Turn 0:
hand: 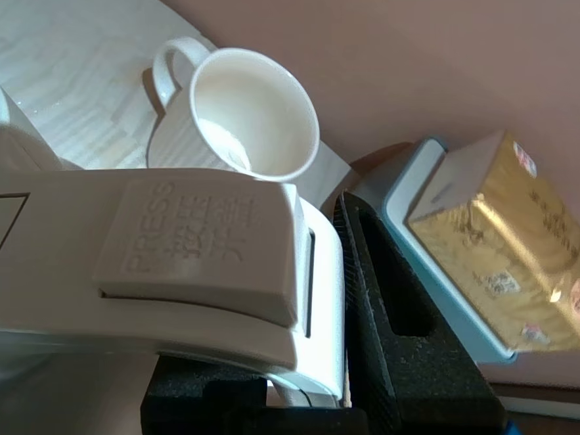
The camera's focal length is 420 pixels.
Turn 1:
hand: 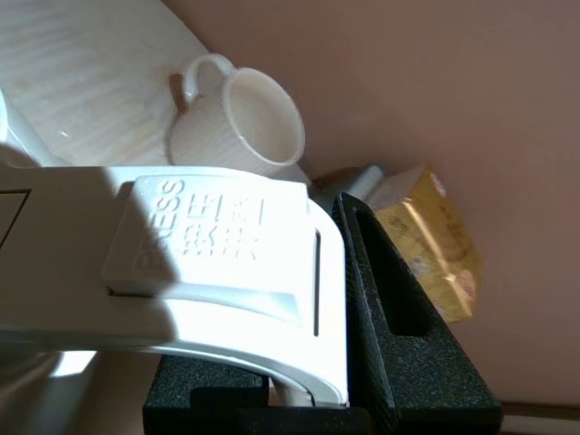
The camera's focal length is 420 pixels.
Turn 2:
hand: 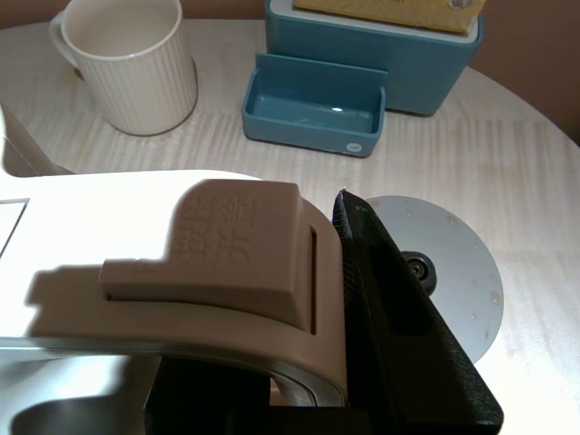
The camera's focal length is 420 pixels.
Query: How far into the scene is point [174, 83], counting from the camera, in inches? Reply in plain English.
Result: Looks like 13.5 inches.
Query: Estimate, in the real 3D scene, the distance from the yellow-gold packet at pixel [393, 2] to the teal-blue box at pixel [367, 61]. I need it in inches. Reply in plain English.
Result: That's roughly 2.0 inches.
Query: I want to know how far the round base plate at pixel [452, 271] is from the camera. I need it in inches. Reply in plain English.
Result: Its depth is about 12.8 inches.
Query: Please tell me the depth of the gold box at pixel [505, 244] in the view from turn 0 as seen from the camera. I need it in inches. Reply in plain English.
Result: Maybe 11.1 inches.
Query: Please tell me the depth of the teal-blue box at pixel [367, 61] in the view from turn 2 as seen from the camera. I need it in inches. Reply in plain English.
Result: Somewhere near 13.9 inches.
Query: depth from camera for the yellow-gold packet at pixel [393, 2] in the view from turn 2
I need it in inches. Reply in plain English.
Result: The camera is 12.3 inches from the yellow-gold packet at pixel [393, 2] in the view from turn 2.
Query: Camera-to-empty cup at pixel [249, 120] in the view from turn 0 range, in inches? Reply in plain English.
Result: The camera is 12.2 inches from the empty cup at pixel [249, 120] in the view from turn 0.
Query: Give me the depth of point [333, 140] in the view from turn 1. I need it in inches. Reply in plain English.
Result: Its depth is about 20.1 inches.
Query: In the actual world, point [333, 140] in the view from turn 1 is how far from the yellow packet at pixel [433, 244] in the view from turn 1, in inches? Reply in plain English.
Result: Roughly 7.0 inches in a straight line.
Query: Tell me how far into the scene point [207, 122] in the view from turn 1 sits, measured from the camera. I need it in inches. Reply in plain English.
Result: Point [207, 122] in the view from turn 1 sits about 13.8 inches away.
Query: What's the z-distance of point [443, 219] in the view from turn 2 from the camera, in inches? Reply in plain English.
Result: Around 13.7 inches.
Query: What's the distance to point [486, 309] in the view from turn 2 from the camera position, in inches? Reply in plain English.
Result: I'd say 12.3 inches.
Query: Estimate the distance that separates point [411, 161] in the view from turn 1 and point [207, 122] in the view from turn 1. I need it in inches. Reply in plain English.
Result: Around 10.1 inches.
